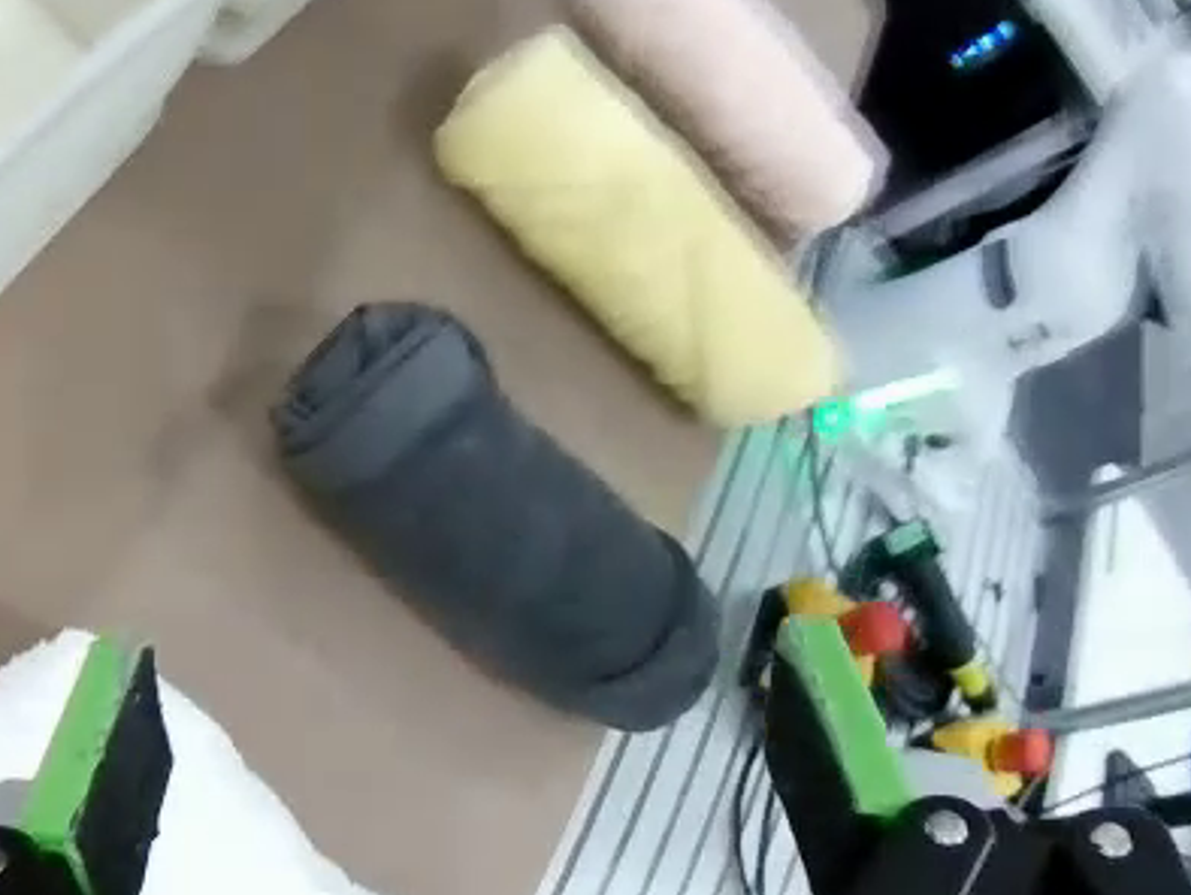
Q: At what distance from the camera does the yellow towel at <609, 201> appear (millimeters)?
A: 489 millimeters
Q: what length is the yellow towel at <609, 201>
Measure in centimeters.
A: 22.5 centimeters
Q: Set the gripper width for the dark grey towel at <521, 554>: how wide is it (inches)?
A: 3.2 inches
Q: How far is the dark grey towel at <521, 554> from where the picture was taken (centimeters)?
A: 39.2 centimeters
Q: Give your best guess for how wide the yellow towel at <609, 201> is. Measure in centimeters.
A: 8.4 centimeters
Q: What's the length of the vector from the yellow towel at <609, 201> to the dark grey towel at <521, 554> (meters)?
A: 0.178 meters
